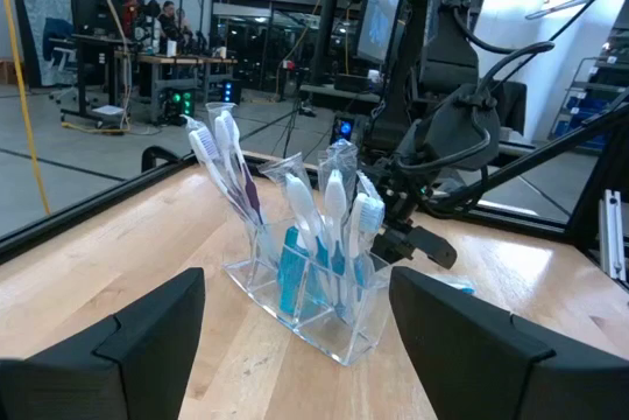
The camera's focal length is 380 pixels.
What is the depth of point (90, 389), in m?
0.051
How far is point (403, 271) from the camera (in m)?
0.100
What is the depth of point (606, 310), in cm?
44.3
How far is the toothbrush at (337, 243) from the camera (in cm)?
34.4
